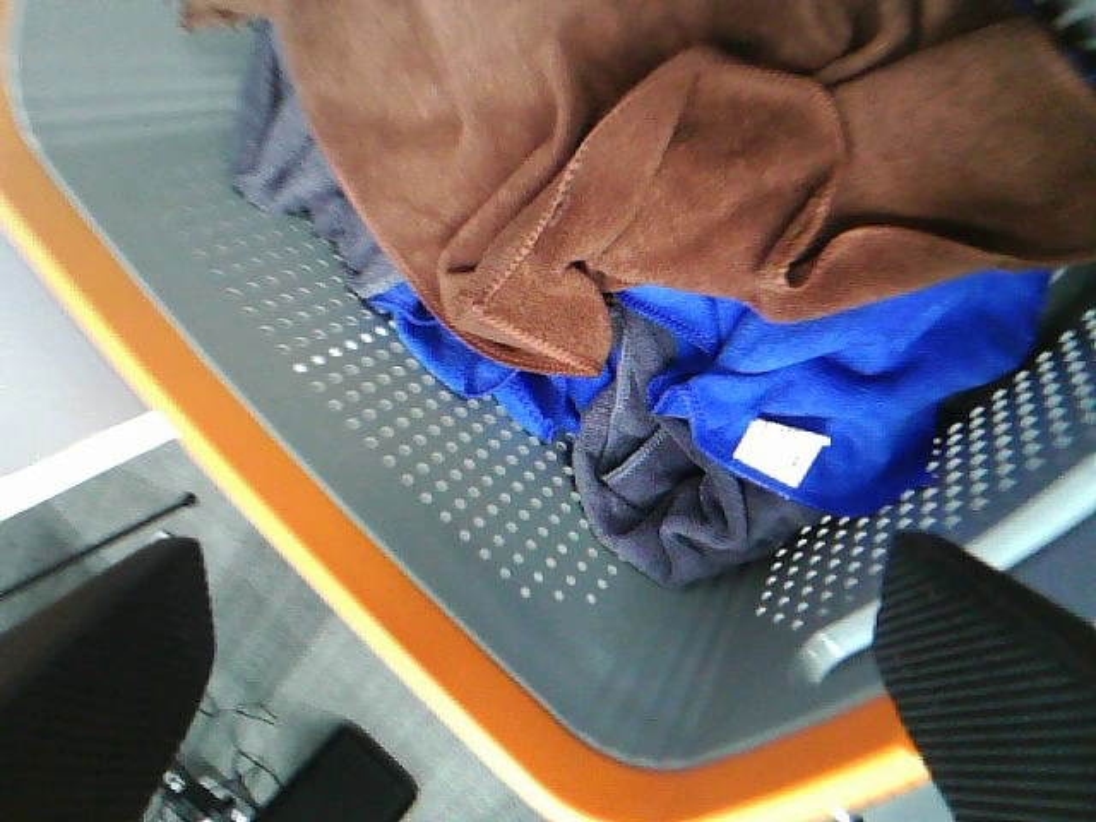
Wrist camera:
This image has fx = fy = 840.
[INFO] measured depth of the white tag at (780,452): 32.2 centimeters
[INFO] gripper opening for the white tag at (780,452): 2.6 centimeters
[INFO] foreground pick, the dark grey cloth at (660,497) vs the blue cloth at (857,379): the blue cloth
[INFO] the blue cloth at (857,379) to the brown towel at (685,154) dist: 10.2 centimeters
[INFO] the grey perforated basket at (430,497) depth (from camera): 32.4 centimeters
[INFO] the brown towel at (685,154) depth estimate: 28.1 centimeters
